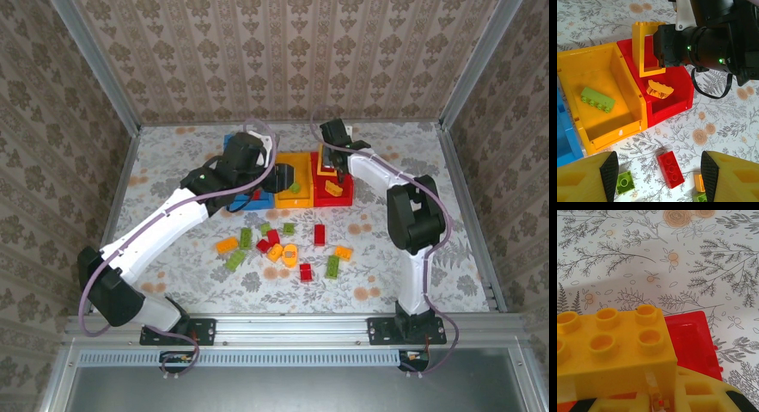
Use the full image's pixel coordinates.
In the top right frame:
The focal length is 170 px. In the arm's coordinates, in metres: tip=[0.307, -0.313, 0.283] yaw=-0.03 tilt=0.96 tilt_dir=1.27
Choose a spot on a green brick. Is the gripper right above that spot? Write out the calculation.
Green brick: at (597, 99)
Spot straight below the gripper: (608, 174)
Offset right in the image ~ -0.038 m
Offset up in the image ~ 0.131 m
Image right, in the arm's axes = (cos(yaw), sin(yaw)) = (cos(-0.03), sin(-0.03)) = (1.000, -0.030)
Image up, in the arm's axes = (-sin(yaw), cos(yaw)) = (0.030, 1.000)
Move = offset right * image right + offset up * image up = -0.038 * (1.000, -0.030) + 0.131 * (0.030, 1.000) = (-0.034, 0.132) m
New position = tip + move = (0.307, -0.313) + (-0.034, 0.132) = (0.273, -0.181) m
Length of the move = sqrt((-0.034)**2 + 0.132**2) = 0.136 m
Lined up (within 0.02 m)? 0.136 >= 0.02, so no
